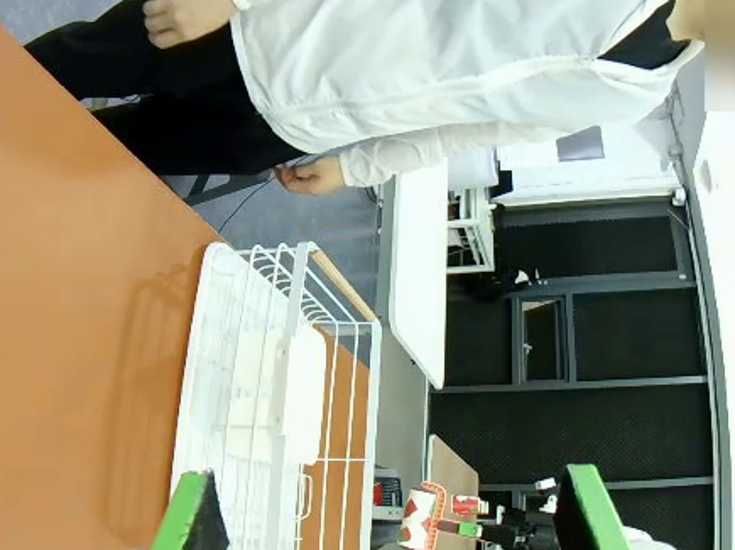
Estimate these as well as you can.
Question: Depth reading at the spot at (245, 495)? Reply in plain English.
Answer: The depth of the spot at (245, 495) is 0.76 meters.

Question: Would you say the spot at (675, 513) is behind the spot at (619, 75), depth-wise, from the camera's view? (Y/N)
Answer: Y

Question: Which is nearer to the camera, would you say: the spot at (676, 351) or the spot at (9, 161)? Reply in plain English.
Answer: Of the spot at (676, 351) and the spot at (9, 161), the lower depth value goes to the spot at (9, 161).

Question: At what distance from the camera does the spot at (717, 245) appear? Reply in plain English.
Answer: The distance between the lens and the spot at (717, 245) is 3.83 meters.

